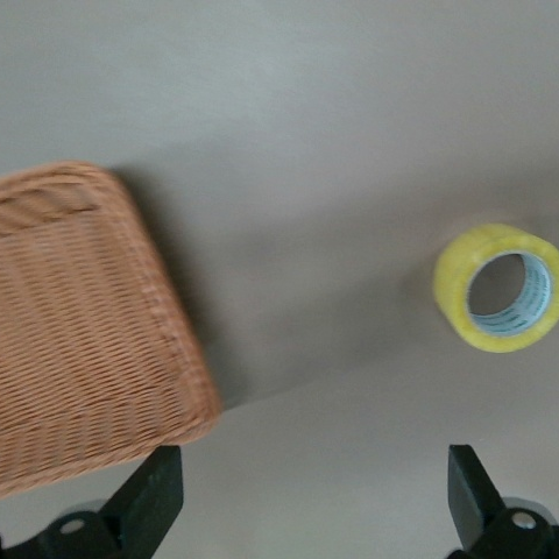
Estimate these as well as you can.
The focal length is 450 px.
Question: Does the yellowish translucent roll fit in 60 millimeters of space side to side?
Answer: No

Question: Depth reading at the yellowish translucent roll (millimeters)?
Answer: 415 millimeters

